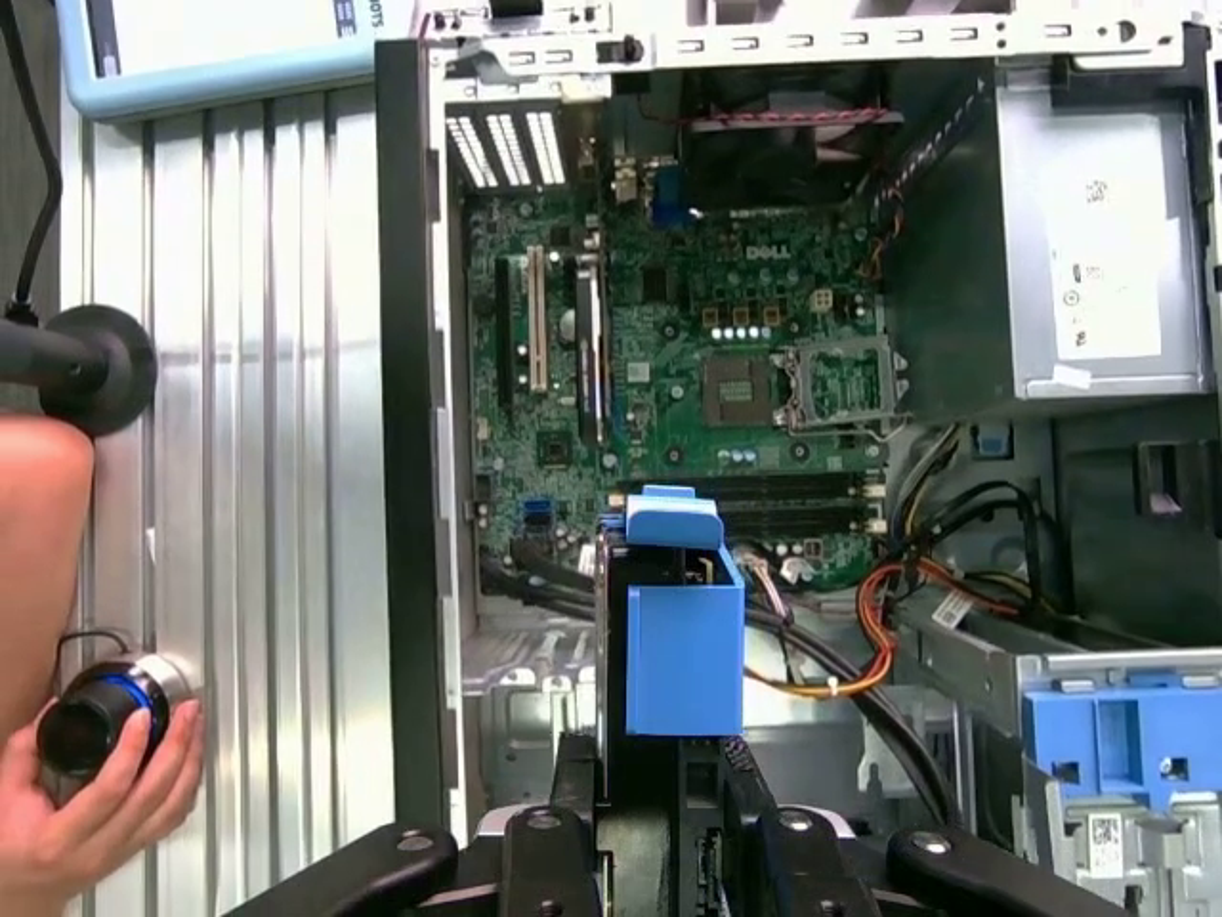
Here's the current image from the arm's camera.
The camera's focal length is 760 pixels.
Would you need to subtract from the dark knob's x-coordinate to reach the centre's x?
No
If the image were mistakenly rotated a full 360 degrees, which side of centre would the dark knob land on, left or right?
Left
